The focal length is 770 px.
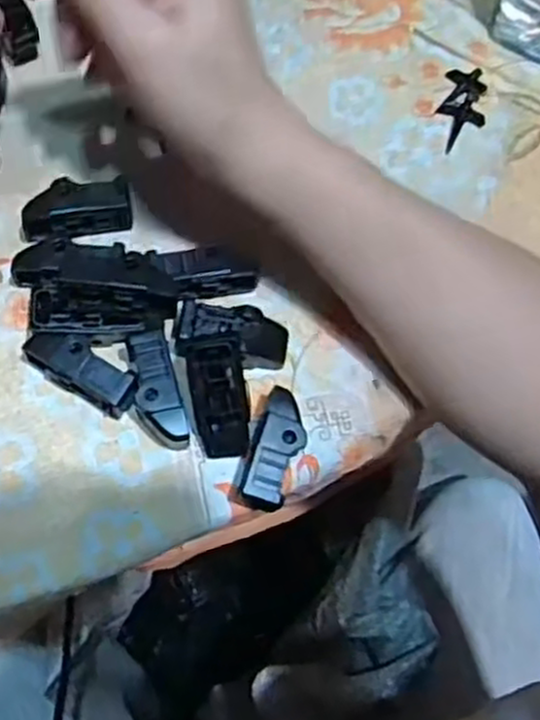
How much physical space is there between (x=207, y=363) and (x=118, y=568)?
3.63 inches

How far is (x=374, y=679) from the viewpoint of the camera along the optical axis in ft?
1.74

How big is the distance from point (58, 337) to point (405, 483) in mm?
319

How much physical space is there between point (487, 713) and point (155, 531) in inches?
5.99

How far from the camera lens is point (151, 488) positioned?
12.50 inches

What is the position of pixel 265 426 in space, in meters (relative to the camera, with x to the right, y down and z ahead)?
(-0.004, 0.027, 0.314)

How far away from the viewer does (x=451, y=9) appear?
1.418ft

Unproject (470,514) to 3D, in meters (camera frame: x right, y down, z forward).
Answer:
(0.155, 0.126, 0.647)

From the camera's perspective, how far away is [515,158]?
404 millimetres

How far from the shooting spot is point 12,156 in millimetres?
360

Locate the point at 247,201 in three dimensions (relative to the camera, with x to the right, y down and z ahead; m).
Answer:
(-0.011, -0.059, 0.296)

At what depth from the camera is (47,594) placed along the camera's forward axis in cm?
29.8

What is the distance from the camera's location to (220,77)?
0.27 metres

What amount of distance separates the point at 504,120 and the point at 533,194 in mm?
42

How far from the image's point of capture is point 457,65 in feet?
1.36

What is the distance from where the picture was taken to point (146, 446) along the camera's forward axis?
0.32 m
